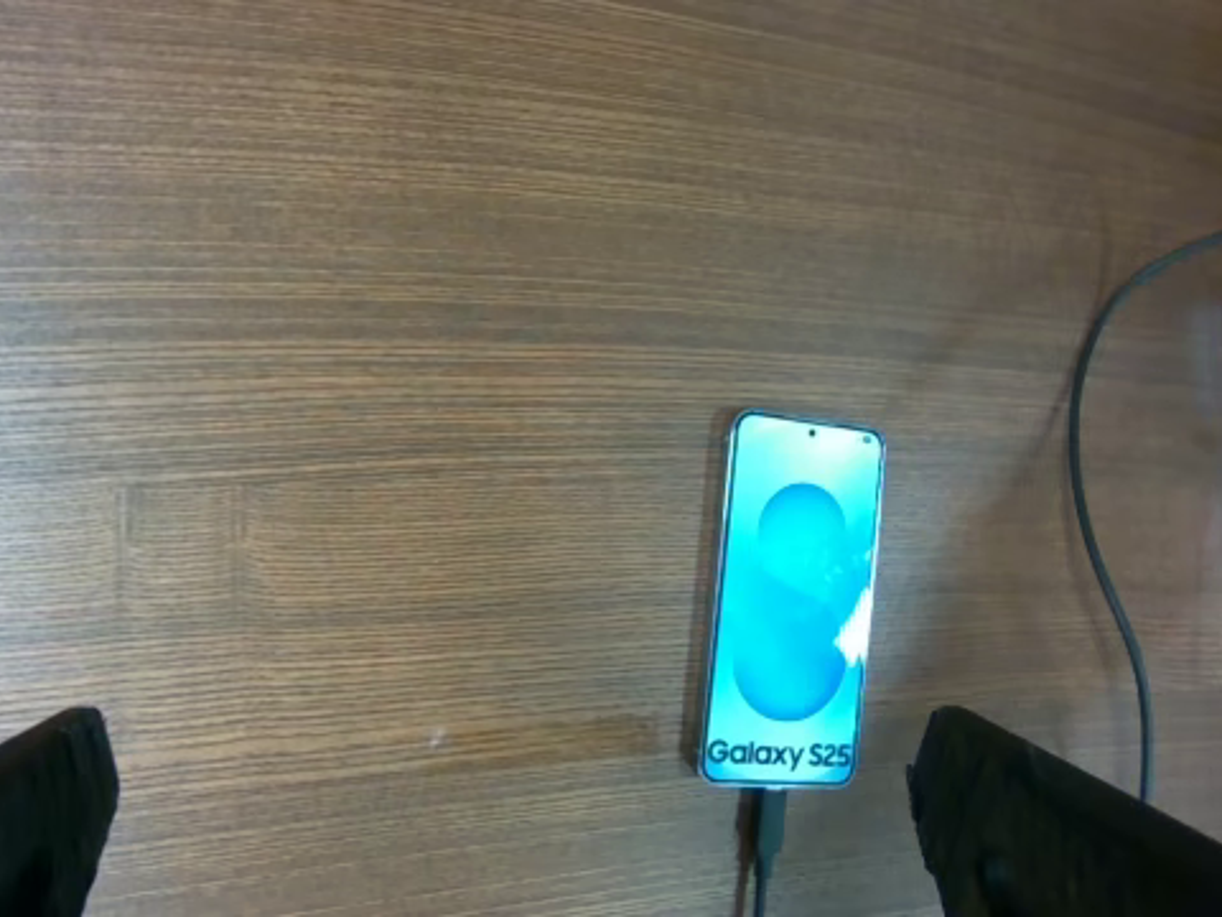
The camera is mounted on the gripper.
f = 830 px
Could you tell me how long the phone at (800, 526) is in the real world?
About 0.145m
